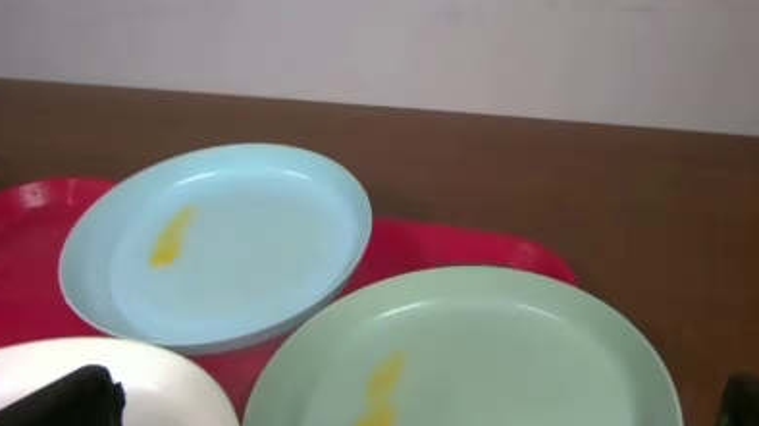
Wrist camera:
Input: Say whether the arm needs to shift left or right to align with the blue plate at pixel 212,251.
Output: Left.
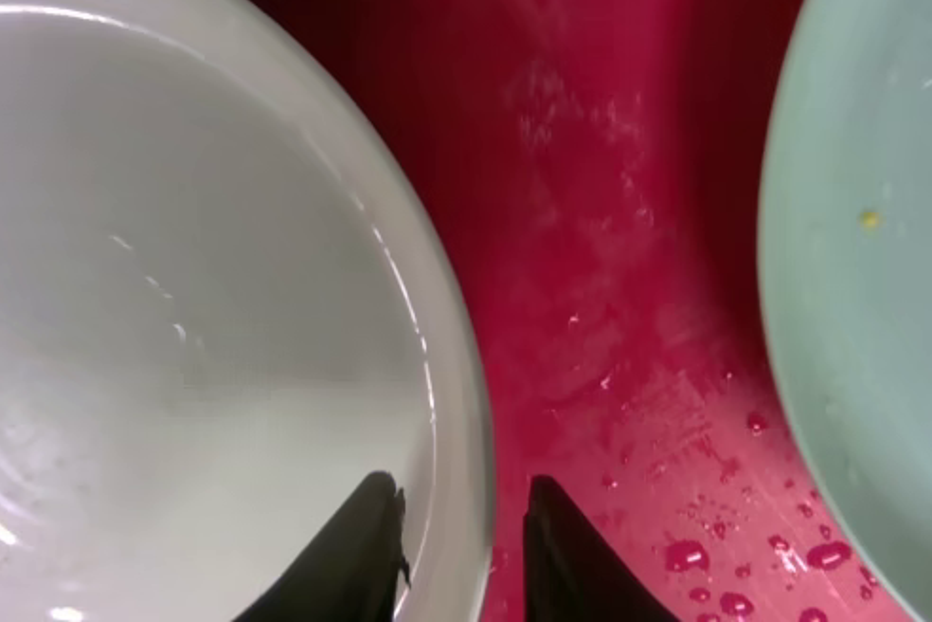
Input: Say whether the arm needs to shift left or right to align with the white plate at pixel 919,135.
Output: Right.
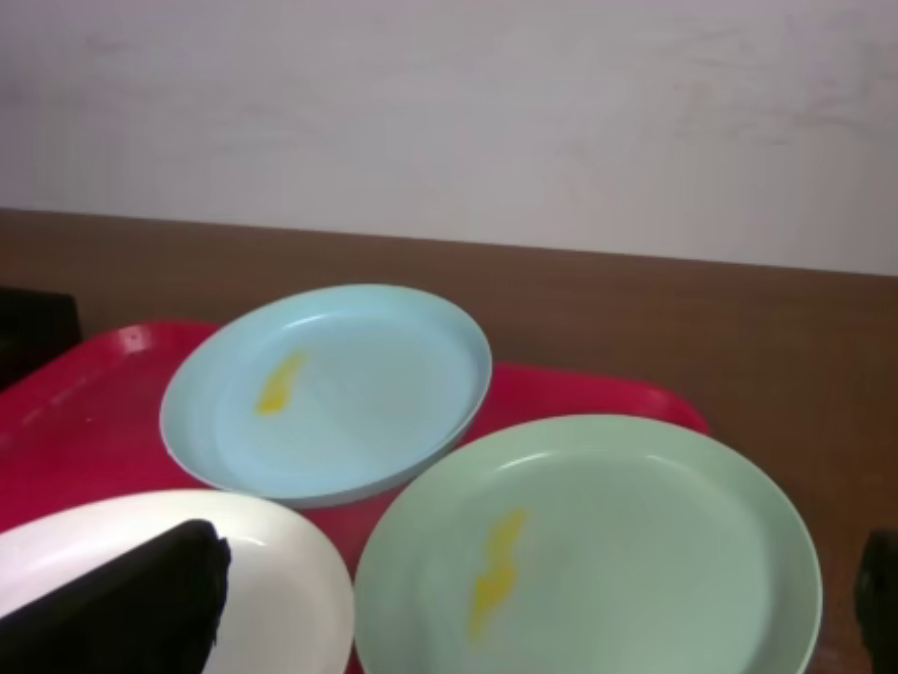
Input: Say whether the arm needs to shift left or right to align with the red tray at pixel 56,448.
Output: Left.
